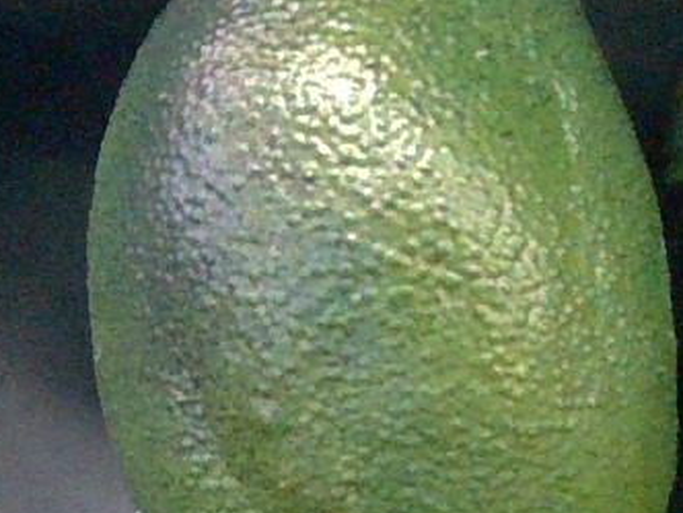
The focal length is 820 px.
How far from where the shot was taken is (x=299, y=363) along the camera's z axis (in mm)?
61

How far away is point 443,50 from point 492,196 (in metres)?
0.012

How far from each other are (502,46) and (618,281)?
20mm

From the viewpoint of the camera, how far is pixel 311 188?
6.1 cm

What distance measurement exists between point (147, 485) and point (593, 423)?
38 mm

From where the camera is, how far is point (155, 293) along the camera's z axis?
6.6 cm

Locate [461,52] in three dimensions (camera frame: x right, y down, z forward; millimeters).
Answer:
(9, -15, 63)

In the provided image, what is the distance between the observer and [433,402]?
0.060 meters

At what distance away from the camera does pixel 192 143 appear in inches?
2.55

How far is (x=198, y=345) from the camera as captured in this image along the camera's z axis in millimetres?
64

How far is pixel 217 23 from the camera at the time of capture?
0.067m

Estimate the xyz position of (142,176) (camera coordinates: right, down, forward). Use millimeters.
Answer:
(-16, -7, 67)

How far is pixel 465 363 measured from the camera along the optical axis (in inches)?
2.36

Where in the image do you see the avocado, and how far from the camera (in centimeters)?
[387,332], 6.0 centimeters
